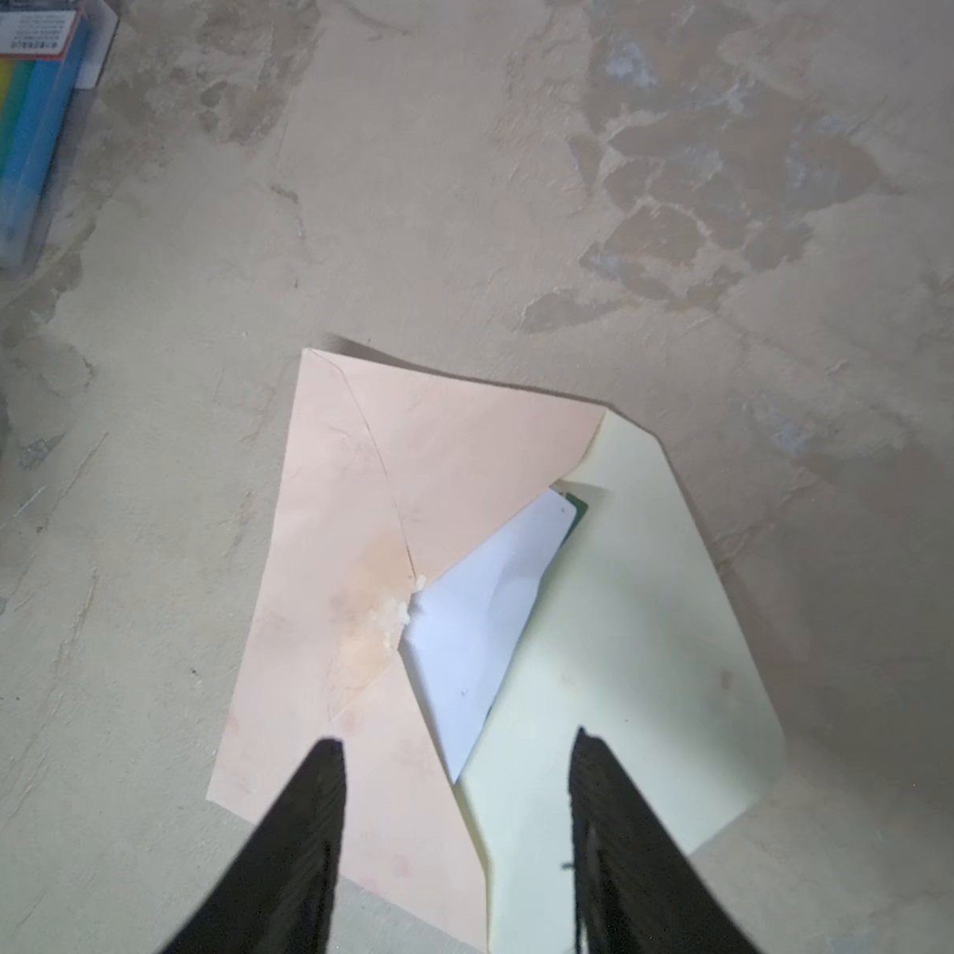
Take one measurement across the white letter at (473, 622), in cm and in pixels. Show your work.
Physical size ≈ 3.8 cm
Edges: (414, 596), (517, 642)
Size in pixels = √((517 - 414)² + (642 - 596)²) = 113 px
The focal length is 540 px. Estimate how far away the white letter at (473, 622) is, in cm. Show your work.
Depth = focal length · physical size / size in pixels = 540 · 3.8 / 113 = 18.2 cm
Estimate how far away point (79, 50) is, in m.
0.273
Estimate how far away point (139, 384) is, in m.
0.238
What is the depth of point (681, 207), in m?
0.181
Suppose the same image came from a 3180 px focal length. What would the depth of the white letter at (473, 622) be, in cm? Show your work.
Depth = focal length · physical size / size in pixels = 3180 · 3.8 / 113 = 106.9 cm
